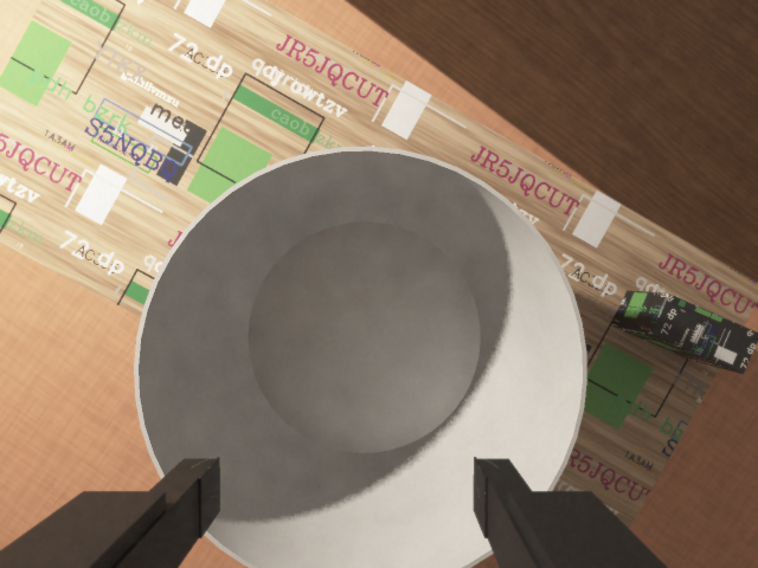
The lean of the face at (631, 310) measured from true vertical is 0°.
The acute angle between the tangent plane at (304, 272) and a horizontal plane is 0°.
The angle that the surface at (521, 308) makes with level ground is 81°.
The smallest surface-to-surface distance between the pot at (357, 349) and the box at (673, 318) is 3.3 inches.
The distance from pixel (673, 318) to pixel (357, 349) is 8.2 inches.
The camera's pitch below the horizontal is 88°.
